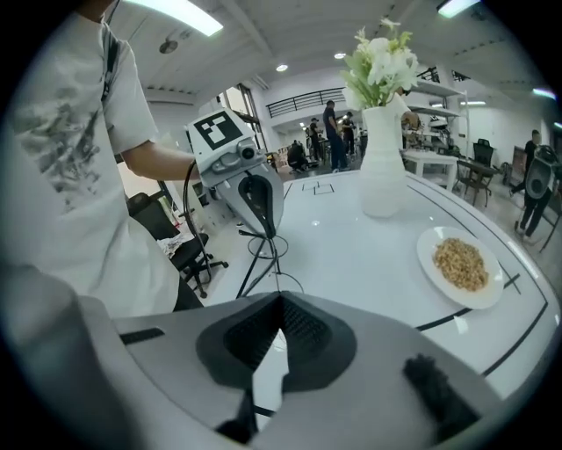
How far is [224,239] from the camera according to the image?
186.6 cm

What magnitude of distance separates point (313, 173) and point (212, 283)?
3.11m

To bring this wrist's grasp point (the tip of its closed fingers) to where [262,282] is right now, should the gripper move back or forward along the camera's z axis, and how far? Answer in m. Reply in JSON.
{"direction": "forward", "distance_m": 0.083}

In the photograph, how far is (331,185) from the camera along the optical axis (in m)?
0.47

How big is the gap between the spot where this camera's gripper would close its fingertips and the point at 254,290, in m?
0.09

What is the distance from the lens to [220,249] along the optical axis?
1677 mm

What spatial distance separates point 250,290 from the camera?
0.597ft

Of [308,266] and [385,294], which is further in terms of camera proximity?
[308,266]

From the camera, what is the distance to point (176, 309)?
0.600 feet

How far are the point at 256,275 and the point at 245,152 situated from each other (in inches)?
7.34

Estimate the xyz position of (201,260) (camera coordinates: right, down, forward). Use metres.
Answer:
(-0.942, 0.401, 1.347)

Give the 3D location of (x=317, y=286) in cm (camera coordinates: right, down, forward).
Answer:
(4.4, 8.0, 16.0)

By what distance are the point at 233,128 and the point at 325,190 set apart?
36.7 cm

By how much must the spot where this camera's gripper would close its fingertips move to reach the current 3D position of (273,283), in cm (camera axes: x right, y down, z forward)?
(-0.8, 3.2, 7.7)

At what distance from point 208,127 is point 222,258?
1.58 m

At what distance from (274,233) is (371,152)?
0.736 ft

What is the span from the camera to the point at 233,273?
8.64 inches

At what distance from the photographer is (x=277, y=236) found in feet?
0.92

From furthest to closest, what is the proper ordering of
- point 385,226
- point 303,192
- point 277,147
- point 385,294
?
point 277,147, point 303,192, point 385,226, point 385,294

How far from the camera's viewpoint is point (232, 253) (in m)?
1.54

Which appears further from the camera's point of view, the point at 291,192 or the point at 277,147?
the point at 277,147

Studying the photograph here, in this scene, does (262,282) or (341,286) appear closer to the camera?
(341,286)

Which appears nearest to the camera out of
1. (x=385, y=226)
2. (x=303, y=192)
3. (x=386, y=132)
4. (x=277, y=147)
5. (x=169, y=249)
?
(x=386, y=132)

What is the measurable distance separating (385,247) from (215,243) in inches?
80.18

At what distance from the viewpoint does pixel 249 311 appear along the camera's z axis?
7.0 centimetres

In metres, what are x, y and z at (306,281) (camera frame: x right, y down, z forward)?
(0.032, 0.077, 0.172)

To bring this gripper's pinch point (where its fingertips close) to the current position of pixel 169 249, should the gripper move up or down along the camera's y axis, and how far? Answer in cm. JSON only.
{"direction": "down", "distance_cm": 15.9}
